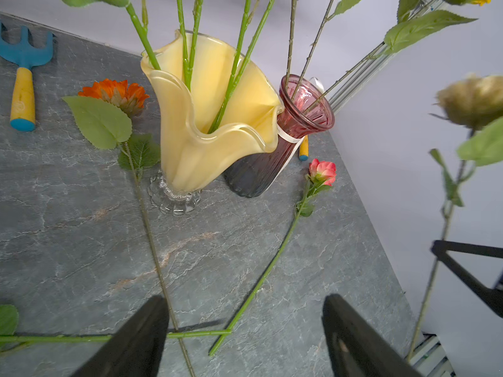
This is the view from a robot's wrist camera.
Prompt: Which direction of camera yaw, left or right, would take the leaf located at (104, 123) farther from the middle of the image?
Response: right

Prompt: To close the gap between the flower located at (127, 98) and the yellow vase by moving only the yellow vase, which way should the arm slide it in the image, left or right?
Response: left

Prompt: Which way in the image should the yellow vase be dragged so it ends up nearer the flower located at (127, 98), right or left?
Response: left

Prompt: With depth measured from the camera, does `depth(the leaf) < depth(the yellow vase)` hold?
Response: no

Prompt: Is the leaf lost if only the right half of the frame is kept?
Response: yes

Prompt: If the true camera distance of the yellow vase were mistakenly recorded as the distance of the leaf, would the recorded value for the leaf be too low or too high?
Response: too low

